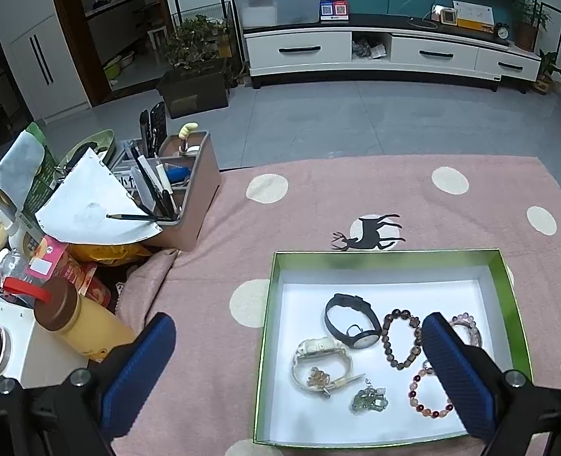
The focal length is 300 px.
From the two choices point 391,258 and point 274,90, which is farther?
point 274,90

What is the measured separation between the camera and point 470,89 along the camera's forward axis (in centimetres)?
160.1

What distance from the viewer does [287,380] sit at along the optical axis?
30.8 centimetres

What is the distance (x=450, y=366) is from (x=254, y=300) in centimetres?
31.8

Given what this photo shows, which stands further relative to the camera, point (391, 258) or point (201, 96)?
point (201, 96)

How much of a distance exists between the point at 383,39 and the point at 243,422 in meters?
1.93

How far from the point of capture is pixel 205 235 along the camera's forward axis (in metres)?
0.46

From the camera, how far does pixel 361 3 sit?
150.4 centimetres

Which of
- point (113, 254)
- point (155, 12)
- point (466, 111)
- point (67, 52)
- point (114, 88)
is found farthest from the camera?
point (155, 12)

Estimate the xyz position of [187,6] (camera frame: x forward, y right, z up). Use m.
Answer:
(1.505, -0.619, 1.418)

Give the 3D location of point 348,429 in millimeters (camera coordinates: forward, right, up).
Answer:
(264, 69, -213)

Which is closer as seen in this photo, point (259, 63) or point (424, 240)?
point (424, 240)

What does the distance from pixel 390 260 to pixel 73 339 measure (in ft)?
1.22

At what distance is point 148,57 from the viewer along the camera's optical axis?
109.27 inches

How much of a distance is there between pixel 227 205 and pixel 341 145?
0.94 m

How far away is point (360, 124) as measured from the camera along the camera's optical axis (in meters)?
1.38

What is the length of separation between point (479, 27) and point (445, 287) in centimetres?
214.0

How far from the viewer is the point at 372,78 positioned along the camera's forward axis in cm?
166.6

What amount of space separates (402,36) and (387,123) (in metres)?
0.61

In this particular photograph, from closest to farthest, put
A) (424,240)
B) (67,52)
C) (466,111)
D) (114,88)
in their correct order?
(424,240), (466,111), (67,52), (114,88)

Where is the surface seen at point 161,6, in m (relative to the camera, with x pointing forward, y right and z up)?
(1.486, -0.805, 1.448)

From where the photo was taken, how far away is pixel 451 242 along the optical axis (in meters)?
0.40

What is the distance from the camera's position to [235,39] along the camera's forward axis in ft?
5.25
